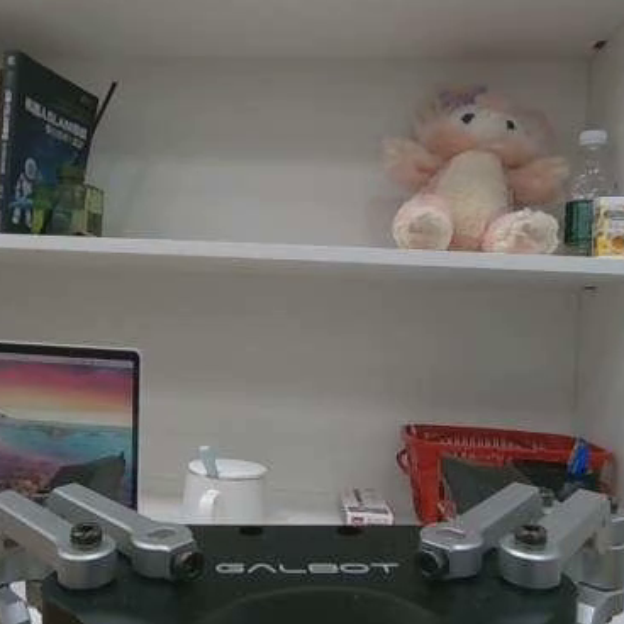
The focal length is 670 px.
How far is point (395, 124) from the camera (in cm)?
101.1
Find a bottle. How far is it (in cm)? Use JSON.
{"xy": [592, 182], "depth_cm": 84.3}
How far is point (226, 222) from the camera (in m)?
1.04
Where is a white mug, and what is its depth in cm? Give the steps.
Pixel: (228, 497)
Edges: (185, 490), (263, 490)
Apparent size = 263 - 185 = 78 px
Physical size ≈ 8.0 cm
Distance = focal length * physical size / apparent size = 670 * 8.0 / 78 = 68.7 cm
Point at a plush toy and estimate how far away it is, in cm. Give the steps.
Pixel: (475, 165)
Edges: (387, 170), (567, 170)
Apparent size = 567 - 387 = 180 px
Physical size ≈ 23.0 cm
Distance = focal length * physical size / apparent size = 670 * 23.0 / 180 = 85.6 cm
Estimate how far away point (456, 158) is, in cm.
89.7
